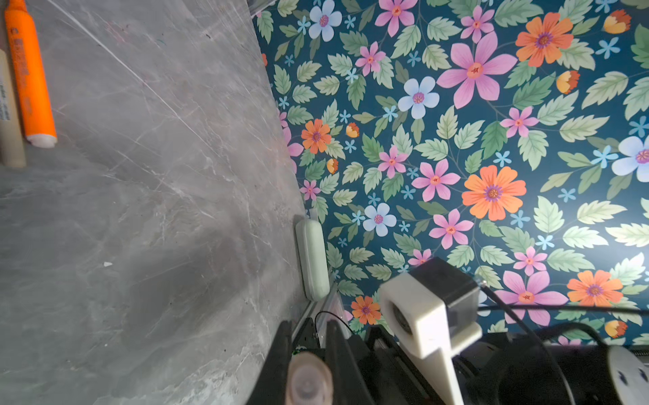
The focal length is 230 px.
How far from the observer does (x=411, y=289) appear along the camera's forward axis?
0.13m

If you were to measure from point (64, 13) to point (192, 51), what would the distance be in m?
0.16

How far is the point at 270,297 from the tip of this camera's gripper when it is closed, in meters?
0.33

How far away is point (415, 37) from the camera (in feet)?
1.71

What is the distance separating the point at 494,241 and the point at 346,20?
2.023 feet

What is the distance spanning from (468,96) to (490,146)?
11.7 centimetres

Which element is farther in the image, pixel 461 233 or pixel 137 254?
pixel 461 233

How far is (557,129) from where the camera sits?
1.521 ft

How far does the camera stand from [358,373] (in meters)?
0.07

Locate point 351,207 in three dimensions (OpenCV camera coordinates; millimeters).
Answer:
(114, 7, 646)

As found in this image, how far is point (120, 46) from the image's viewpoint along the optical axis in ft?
0.83

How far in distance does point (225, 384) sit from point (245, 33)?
63.3cm

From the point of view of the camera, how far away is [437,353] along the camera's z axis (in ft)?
0.43

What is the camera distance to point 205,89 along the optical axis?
36.3cm

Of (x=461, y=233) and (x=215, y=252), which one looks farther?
(x=461, y=233)

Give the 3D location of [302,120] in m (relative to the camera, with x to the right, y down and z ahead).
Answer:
(-0.027, -0.225, 0.646)

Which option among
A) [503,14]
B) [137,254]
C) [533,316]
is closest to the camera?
[137,254]

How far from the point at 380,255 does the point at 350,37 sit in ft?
1.78

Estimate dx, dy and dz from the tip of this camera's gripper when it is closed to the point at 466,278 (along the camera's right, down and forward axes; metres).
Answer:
(0.084, -0.014, 0.028)

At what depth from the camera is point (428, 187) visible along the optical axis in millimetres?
568

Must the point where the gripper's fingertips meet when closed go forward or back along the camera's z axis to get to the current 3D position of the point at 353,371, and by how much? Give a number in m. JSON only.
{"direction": "back", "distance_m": 0.020}

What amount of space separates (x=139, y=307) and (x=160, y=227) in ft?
0.25

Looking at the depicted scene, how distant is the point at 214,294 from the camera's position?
0.29 m

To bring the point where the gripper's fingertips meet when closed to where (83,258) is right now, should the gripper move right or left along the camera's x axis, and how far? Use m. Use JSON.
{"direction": "left", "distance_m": 0.185}

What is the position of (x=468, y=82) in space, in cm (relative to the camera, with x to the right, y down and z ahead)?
(34.9, -25.4, 50.1)

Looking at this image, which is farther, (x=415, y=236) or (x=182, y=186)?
(x=415, y=236)

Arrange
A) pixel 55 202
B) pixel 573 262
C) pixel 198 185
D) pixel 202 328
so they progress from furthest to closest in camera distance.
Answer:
pixel 573 262 > pixel 198 185 > pixel 202 328 > pixel 55 202
